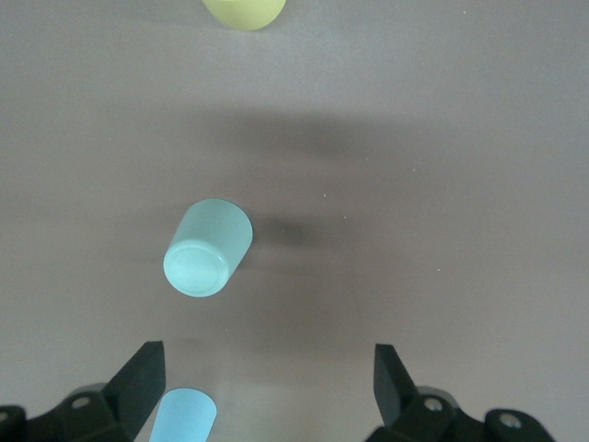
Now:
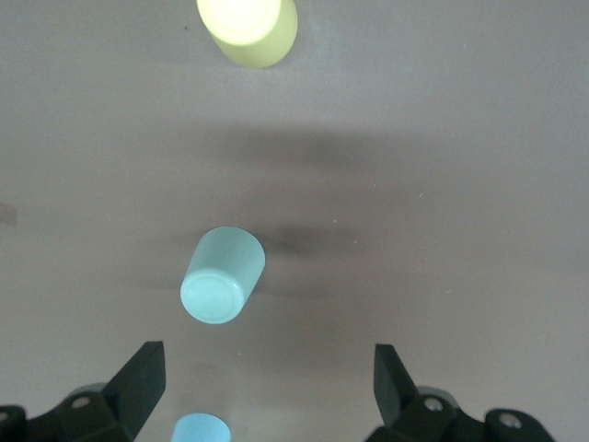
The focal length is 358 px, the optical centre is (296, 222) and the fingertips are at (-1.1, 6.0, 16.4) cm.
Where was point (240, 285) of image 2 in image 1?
[226, 259]
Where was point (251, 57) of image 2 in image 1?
[240, 17]
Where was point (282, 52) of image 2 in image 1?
[273, 13]
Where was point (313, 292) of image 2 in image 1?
[302, 270]
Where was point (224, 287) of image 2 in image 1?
[209, 259]
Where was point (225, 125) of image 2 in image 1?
[212, 92]
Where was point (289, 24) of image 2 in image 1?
out of view
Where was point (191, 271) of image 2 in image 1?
[176, 242]
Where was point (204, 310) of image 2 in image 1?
[188, 283]
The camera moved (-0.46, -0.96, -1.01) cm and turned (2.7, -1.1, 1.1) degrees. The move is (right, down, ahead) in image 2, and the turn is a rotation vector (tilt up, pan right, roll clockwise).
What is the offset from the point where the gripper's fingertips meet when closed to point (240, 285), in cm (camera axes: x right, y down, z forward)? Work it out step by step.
Match in image 1: (226, 259)
Lens distortion: small
With the camera's turn undone = (226, 259) rotated by (-2.7, 1.1, -1.1) degrees = (234, 277)
Disparity in y = 277 - 285 = -8 px, too small to triangulate
Estimated depth ≈ 31.0 cm
Right of the camera = (x - centre x) · depth / focal length = (240 - 296) · 31.0 / 358 = -4.8 cm
Down from the camera = (y - centre y) · depth / focal length = (285 - 222) · 31.0 / 358 = 5.5 cm
From the fingertips = (right, down, depth) - fingertips = (-4.8, 5.5, 31.0) - (-1.1, 6.0, 16.4) = (-3.7, -0.5, 14.6) cm
Is that point where the fingertips would close? no
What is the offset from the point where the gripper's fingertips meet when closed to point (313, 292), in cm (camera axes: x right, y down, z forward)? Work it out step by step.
Match in image 1: (302, 270)
Lens distortion: small
With the camera's turn undone = (302, 270) rotated by (-2.7, 1.1, -1.1) degrees = (310, 287)
Disparity in y = 287 - 292 = -5 px, too small to triangulate
Estimated depth ≈ 40.0 cm
Right of the camera = (x - centre x) · depth / focal length = (313 - 296) · 40.0 / 358 = 1.9 cm
Down from the camera = (y - centre y) · depth / focal length = (292 - 222) · 40.0 / 358 = 7.8 cm
From the fingertips = (right, down, depth) - fingertips = (1.9, 7.8, 40.0) - (-1.1, 6.0, 16.4) = (3.0, 1.8, 23.6) cm
Is that point where the fingertips would close? no
